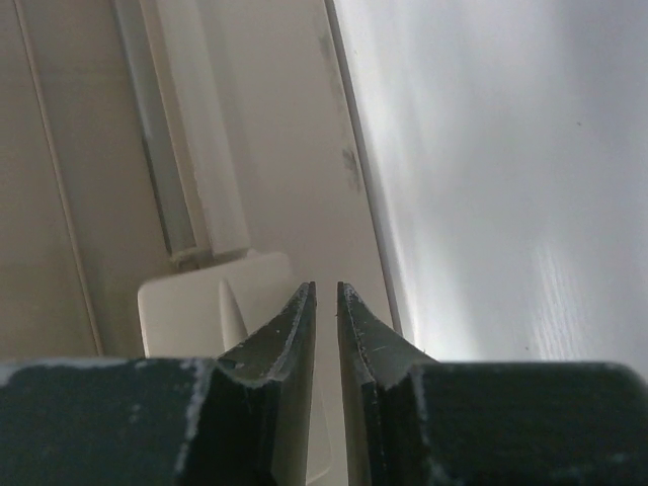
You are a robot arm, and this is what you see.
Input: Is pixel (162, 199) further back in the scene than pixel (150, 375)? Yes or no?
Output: yes
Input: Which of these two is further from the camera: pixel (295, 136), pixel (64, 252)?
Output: pixel (295, 136)
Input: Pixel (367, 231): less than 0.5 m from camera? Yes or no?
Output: yes
